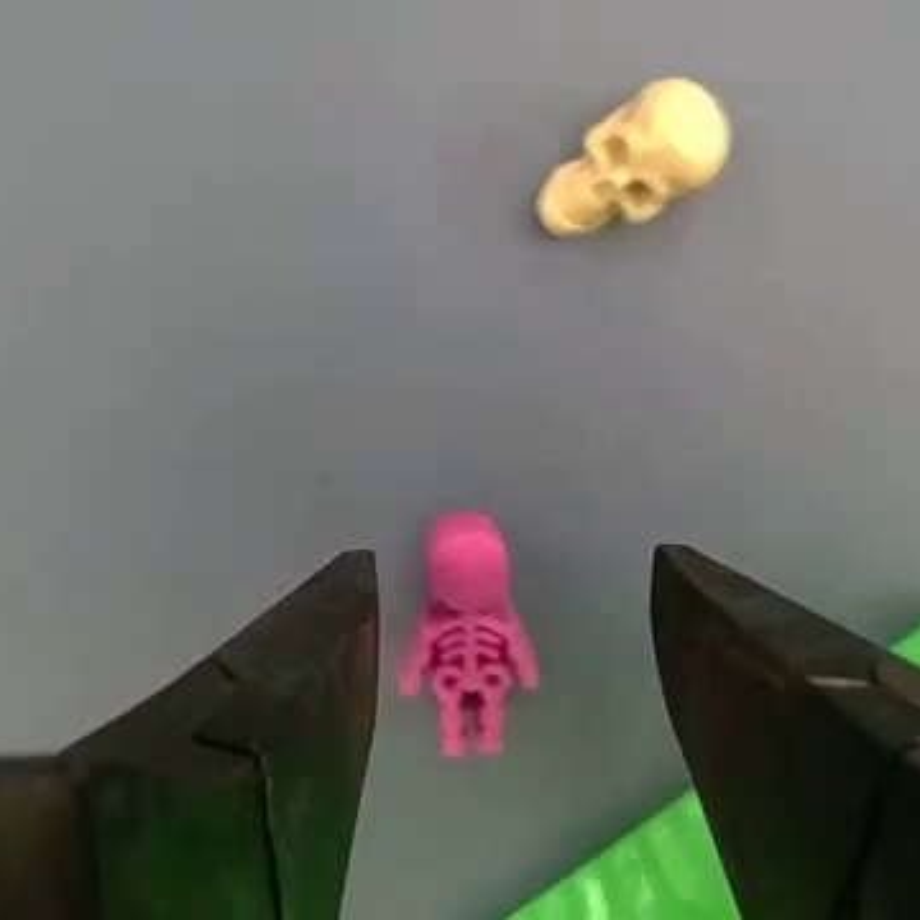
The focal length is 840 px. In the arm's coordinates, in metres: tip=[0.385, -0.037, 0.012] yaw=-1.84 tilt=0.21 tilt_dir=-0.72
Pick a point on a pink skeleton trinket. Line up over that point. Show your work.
Pink skeleton trinket: pixel (474, 660)
Where the gripper would land: (503, 584)
Error right in the picture ≈ -0.004 m
Error up in the picture ≈ -0.011 m
Picture right, in the arm's axes = (cos(yaw), sin(yaw)) = (cos(-1.84), sin(-1.84)) = (-0.266, -0.964)
Picture up, in the arm's axes = (-sin(yaw), cos(yaw)) = (0.964, -0.266)
Move = error right × picture right + error up × picture up = -0.004 × (-0.266, -0.964) + (-0.011) × (0.964, -0.266) = (-0.010, 0.007) m
Goal = tip + move = (0.385, -0.037) + (-0.010, 0.007) = (0.375, -0.030) m
Length of the move = √((-0.010)² + 0.007²) = 0.012 m
Lined up before the move (within 0.02 m)? 0.012 < 0.02, so yes
